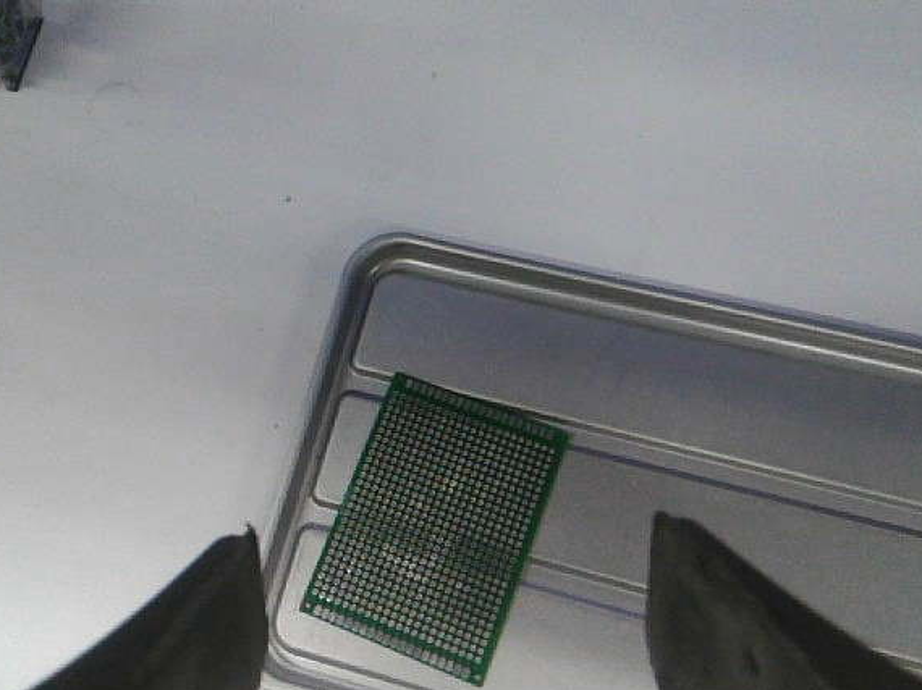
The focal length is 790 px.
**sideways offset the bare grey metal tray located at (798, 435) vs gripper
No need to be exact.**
right by 11 cm

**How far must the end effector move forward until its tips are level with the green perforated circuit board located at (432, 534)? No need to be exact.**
approximately 12 cm

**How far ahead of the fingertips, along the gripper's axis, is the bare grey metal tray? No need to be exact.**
approximately 13 cm

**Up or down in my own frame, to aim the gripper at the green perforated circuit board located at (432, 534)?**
down

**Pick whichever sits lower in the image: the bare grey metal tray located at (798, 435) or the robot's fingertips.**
the robot's fingertips

